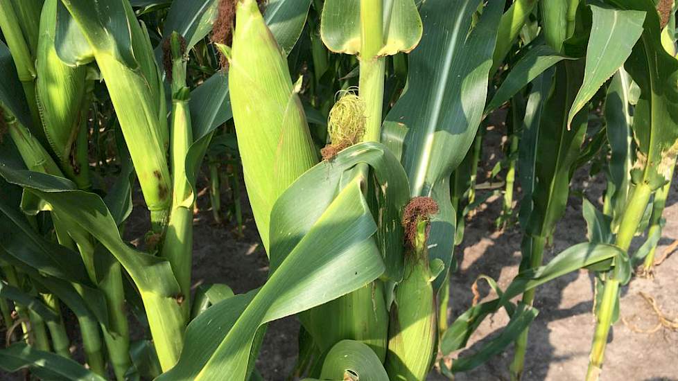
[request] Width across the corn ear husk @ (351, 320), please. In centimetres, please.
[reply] About 6 centimeters
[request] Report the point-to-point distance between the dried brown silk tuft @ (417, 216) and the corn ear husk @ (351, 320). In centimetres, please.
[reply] About 10 centimeters
